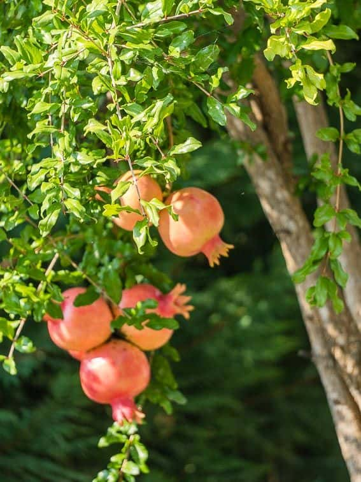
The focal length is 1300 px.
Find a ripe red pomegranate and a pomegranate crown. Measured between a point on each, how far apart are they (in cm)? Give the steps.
Ripe red pomegranate: at (194, 225), depth ~ 153.0 cm
Pomegranate crown: at (126, 410), depth ~ 166.7 cm
Gap in the image plane ~ 25.2 cm
Depth gap = 166.7 - 153.0 = 13.7 cm
Total distance = sqrt(gap in the image plane**2 + depth gap**2) = sqrt(25.2**2 + 13.7**2) = 28.7 cm
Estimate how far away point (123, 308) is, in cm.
161.0
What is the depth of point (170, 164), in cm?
133.6
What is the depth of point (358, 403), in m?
1.743
